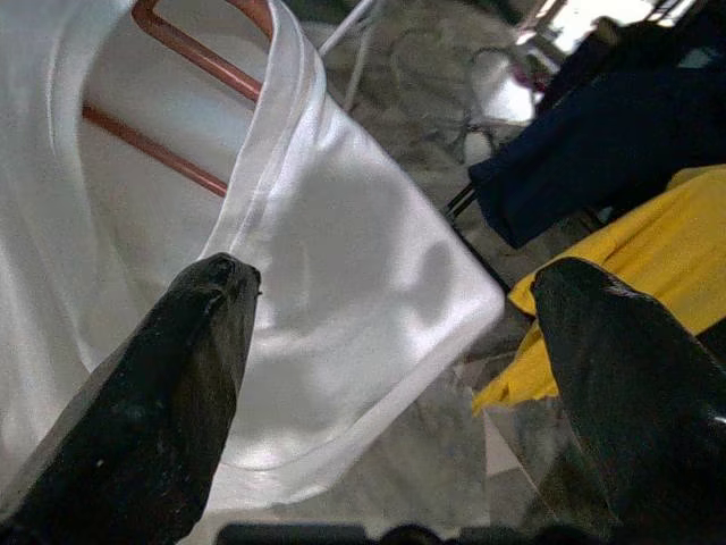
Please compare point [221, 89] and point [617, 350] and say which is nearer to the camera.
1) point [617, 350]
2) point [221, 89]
1) point [617, 350]

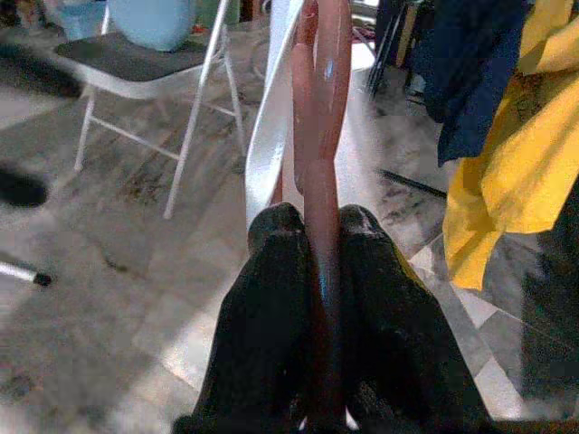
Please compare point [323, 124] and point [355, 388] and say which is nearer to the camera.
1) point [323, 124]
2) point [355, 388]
2) point [355, 388]

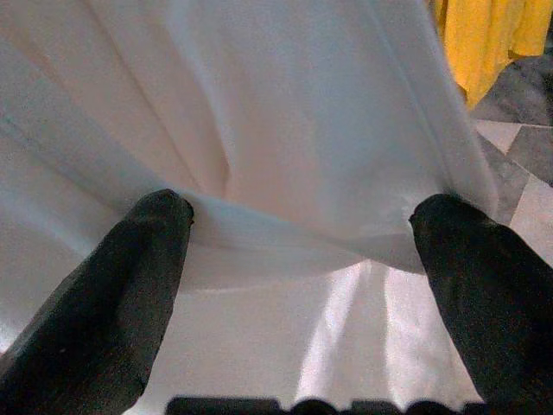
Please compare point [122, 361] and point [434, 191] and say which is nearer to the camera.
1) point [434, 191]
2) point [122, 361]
2) point [122, 361]

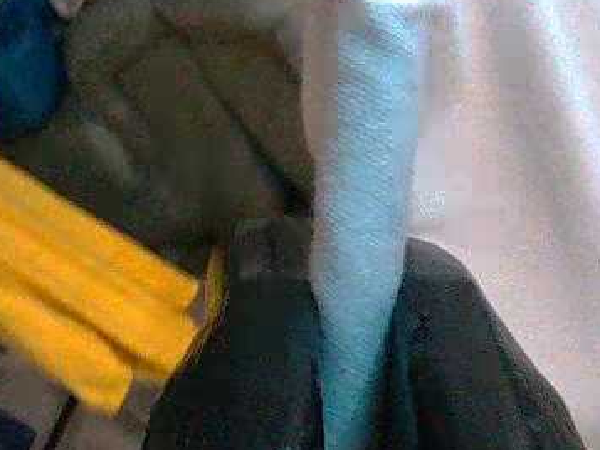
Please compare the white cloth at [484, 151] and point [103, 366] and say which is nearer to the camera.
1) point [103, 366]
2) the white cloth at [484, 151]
2) the white cloth at [484, 151]

